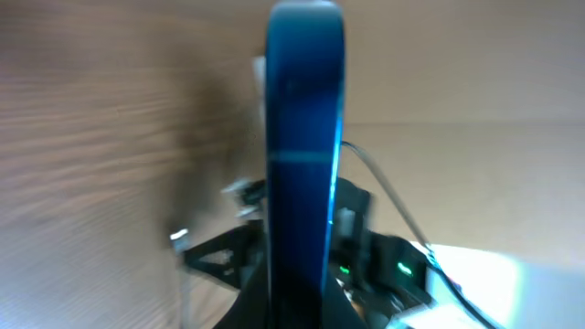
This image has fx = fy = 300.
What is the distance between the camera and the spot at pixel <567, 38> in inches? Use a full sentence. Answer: The spot at pixel <567, 38> appears at a camera distance of 25.9 in.
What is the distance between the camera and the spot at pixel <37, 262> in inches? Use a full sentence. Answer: The spot at pixel <37, 262> appears at a camera distance of 10.0 in.
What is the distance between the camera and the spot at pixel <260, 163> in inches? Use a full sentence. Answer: The spot at pixel <260, 163> appears at a camera distance of 22.5 in.
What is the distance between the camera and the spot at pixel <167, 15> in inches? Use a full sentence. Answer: The spot at pixel <167, 15> appears at a camera distance of 14.5 in.
